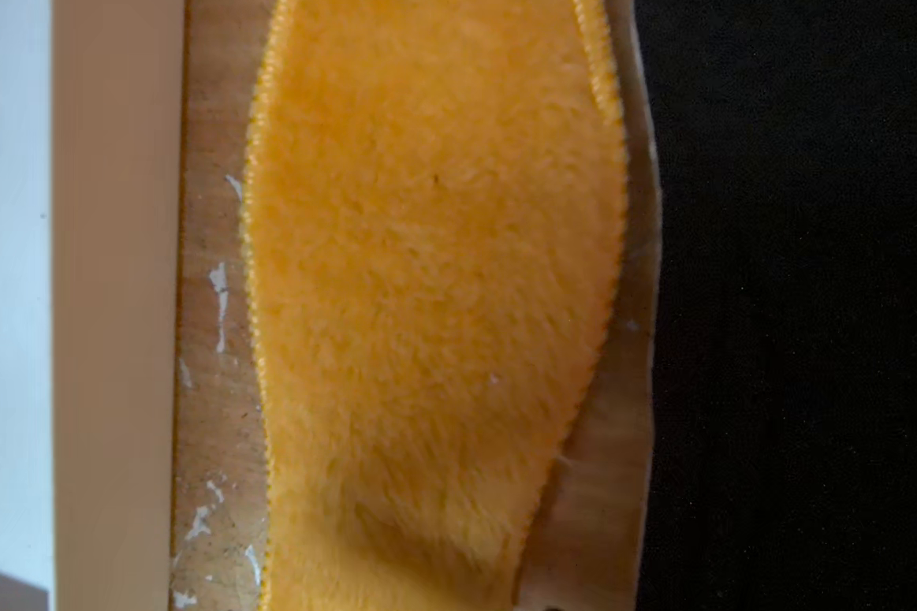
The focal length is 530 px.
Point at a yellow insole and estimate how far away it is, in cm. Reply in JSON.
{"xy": [426, 246], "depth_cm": 11.0}
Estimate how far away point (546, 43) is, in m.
0.101
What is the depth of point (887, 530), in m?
0.088
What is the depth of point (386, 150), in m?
0.111
